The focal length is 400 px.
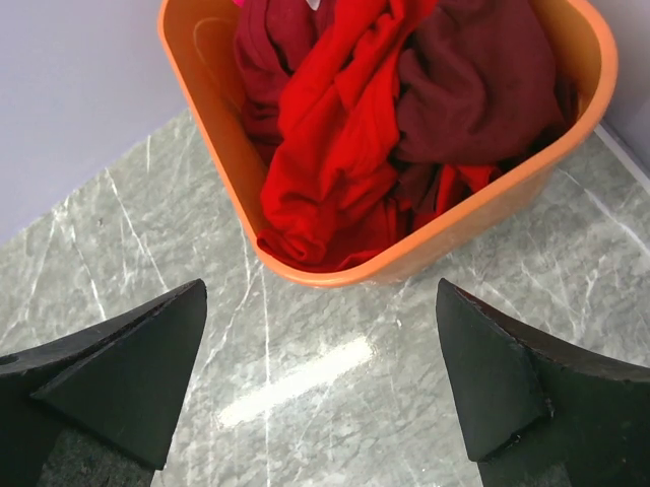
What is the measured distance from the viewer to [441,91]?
0.915ft

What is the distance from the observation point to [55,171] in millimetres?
599

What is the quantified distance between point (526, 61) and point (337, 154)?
145mm

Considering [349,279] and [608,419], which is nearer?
[608,419]

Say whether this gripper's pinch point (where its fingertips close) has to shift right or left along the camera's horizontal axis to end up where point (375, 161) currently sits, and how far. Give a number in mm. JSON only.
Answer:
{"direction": "right", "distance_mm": 36}

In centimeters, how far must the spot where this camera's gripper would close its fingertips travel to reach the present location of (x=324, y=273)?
12.2

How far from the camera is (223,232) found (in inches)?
20.33

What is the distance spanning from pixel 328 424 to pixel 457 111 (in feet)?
1.07

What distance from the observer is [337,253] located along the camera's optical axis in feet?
1.06

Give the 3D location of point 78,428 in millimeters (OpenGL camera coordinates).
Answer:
(-49, -36, -76)

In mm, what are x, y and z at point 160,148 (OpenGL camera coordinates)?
(-257, 139, -593)

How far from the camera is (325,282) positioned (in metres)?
0.27

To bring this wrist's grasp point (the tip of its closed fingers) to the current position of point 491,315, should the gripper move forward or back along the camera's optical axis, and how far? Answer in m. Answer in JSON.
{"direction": "back", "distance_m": 0.042}

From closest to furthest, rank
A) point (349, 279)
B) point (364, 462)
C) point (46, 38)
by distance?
1. point (349, 279)
2. point (364, 462)
3. point (46, 38)

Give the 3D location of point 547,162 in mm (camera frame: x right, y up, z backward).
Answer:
(129, 47, -239)

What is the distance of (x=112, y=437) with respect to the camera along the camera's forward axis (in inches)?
3.43

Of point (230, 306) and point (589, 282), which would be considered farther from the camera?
point (230, 306)

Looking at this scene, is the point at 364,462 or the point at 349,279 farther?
the point at 364,462

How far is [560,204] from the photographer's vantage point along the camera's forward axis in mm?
384

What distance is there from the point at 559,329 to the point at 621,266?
78 millimetres

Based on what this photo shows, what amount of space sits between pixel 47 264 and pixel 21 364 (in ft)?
2.22

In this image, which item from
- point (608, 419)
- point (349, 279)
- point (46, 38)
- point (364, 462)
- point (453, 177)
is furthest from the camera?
point (46, 38)

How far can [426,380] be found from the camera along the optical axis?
1.279 ft

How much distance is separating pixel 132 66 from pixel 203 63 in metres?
0.15

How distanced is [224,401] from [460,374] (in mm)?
406

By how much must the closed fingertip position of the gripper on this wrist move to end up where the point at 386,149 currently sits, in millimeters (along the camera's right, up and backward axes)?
(44, 85, -142)

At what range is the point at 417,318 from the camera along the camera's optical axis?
1.333 feet
